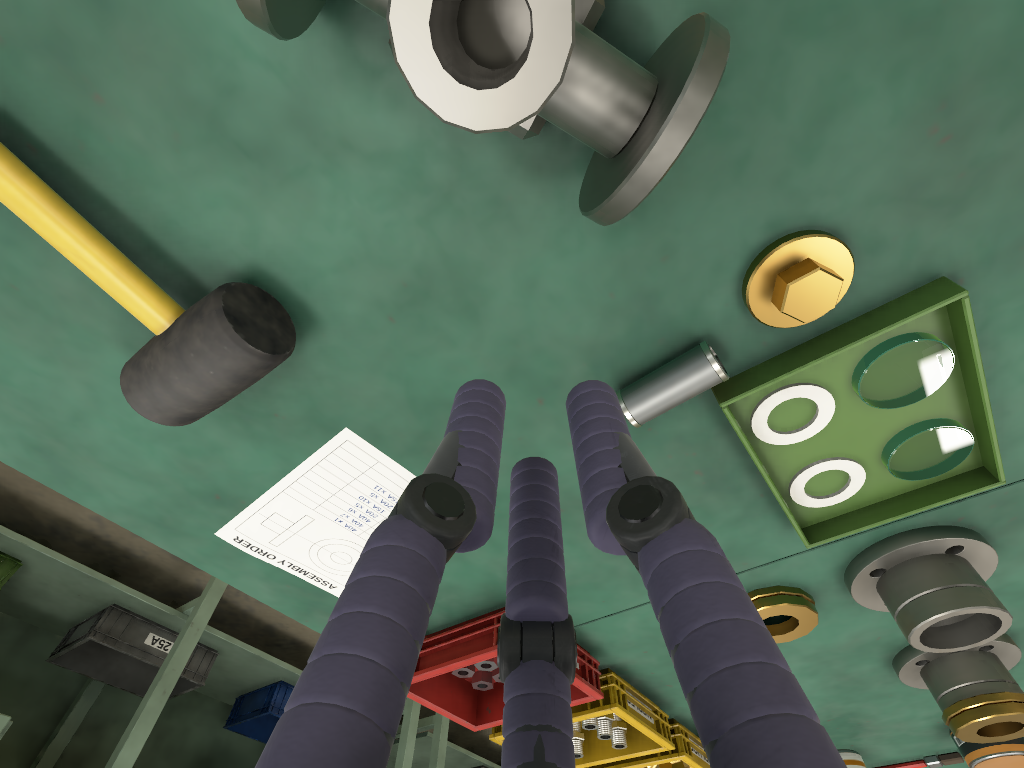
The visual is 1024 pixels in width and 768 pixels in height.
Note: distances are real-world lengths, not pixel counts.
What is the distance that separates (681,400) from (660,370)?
24 mm

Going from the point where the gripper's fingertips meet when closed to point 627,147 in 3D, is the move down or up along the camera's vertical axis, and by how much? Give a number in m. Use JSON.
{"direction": "up", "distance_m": 0.117}

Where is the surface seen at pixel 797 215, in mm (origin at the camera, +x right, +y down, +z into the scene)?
(164, -97, 284)

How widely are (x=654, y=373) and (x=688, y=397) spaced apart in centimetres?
2.7

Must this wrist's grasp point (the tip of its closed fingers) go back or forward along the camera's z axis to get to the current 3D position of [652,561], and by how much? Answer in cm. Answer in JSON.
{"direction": "back", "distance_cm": 5.0}

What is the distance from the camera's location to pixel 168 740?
6.483 ft

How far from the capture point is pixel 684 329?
1.083 feet

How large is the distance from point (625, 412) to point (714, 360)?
0.219 feet

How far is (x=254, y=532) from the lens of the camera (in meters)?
0.471

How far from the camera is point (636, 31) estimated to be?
0.234 meters

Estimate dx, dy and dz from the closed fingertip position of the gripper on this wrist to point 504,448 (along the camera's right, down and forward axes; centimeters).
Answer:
(-1.2, 3.5, 27.1)

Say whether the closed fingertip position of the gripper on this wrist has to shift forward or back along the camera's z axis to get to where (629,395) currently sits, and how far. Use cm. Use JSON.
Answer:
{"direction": "forward", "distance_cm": 21.2}

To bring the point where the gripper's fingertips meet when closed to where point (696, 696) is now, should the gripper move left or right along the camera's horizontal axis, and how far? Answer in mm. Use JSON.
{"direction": "right", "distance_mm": 17}

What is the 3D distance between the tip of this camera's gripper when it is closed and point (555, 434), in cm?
26.3

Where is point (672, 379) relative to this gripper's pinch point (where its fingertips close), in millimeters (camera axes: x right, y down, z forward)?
(100, -21, 197)

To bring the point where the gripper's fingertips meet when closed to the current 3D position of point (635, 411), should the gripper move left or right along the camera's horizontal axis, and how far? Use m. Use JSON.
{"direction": "right", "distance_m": 0.078}

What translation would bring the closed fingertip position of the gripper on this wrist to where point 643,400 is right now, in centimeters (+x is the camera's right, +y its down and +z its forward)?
(8.3, -0.6, 20.6)

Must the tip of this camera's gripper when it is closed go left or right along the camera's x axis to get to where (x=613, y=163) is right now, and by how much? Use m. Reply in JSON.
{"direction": "right", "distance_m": 0.038}

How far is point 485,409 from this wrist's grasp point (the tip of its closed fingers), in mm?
20

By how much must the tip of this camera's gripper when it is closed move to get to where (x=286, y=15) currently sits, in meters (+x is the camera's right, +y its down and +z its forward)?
(-0.093, -0.159, 0.060)
